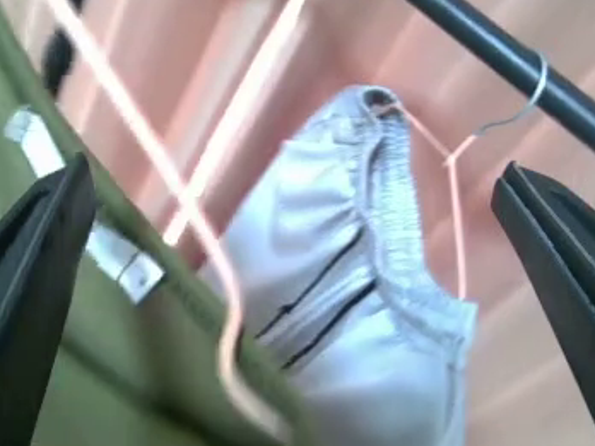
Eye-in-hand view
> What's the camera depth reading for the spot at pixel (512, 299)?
Around 0.625 m.
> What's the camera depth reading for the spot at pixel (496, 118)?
Around 0.519 m.
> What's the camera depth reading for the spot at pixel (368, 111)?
Around 0.519 m.
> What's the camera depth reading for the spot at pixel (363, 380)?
Around 0.376 m.
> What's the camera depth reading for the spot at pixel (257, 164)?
Around 0.707 m.
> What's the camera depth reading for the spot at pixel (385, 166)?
Around 0.501 m.
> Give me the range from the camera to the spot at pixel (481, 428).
Around 0.722 m.
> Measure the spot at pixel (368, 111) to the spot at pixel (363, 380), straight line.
Around 0.252 m.
